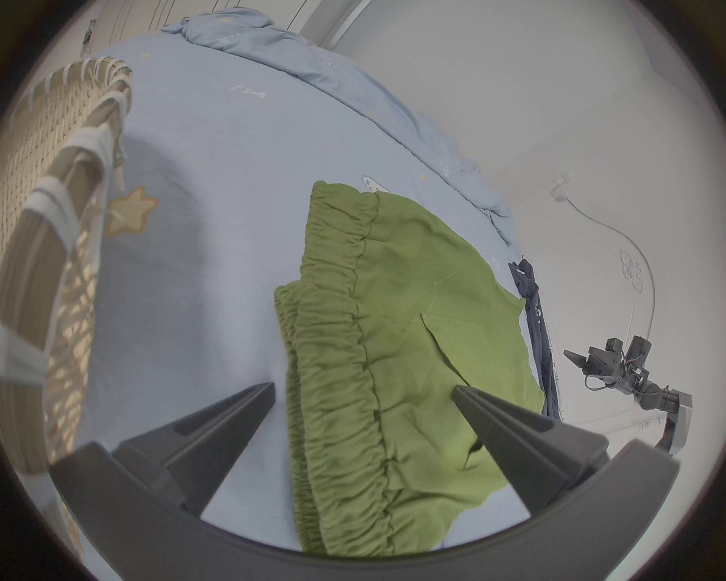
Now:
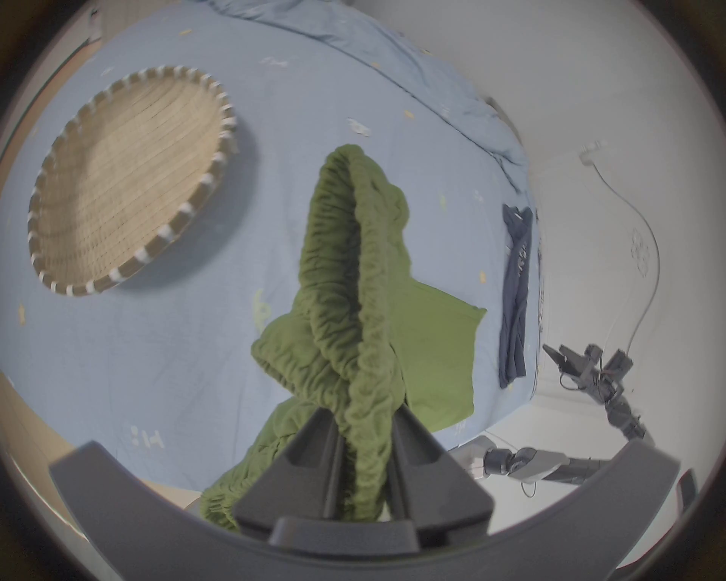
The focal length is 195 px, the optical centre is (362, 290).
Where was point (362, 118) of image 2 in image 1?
[380, 178]
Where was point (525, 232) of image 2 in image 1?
[534, 290]
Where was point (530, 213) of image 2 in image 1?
[528, 266]
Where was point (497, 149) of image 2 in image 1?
[488, 205]
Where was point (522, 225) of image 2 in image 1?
[529, 281]
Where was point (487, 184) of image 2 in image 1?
[492, 245]
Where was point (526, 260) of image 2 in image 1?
[541, 317]
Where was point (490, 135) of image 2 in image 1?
[482, 192]
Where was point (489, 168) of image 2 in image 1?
[487, 227]
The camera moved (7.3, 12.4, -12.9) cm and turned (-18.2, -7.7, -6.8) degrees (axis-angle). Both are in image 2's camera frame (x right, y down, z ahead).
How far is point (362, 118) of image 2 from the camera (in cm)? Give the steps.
Same point in image 1: (380, 178)
Lens distortion: too large to triangulate
Depth ≈ 30.2 cm
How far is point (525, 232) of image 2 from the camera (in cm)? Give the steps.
Same point in image 1: (534, 290)
Lens distortion: too large to triangulate
Depth ≈ 56.1 cm
